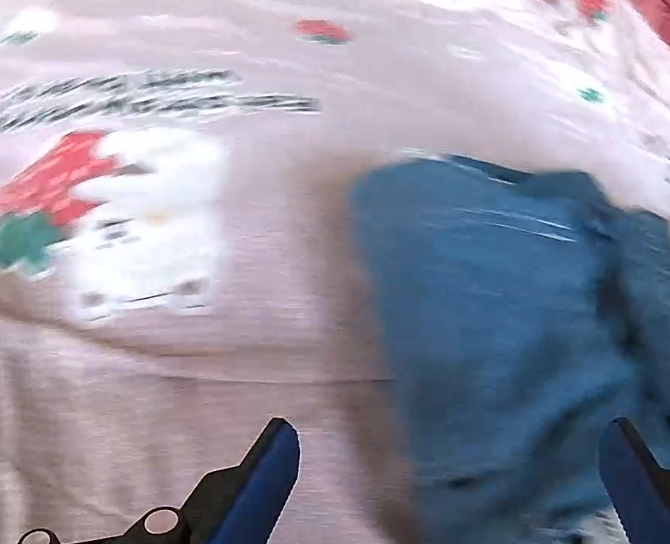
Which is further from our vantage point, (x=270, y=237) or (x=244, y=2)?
(x=244, y=2)

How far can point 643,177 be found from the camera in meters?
0.37

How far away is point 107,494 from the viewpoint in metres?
0.15

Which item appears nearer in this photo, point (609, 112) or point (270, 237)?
point (270, 237)

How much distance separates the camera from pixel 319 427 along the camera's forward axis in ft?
0.58

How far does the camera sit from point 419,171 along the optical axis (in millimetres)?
205

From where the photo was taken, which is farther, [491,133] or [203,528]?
[491,133]

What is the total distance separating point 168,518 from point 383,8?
0.56m

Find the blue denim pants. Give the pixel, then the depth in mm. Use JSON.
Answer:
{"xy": [524, 348], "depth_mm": 161}

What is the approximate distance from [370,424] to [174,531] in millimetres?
119

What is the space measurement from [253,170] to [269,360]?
4.99 inches

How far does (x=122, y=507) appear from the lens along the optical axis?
14.8 centimetres

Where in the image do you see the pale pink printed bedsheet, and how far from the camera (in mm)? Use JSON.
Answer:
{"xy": [136, 293], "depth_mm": 202}

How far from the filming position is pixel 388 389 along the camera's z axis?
193 mm

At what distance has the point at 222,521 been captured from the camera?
0.248ft

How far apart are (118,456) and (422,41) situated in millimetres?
458

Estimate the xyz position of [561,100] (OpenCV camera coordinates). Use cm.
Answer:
(22.7, -18.5, 43.6)

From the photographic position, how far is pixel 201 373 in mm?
183

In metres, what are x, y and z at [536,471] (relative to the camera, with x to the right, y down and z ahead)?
(0.066, 0.068, 0.141)
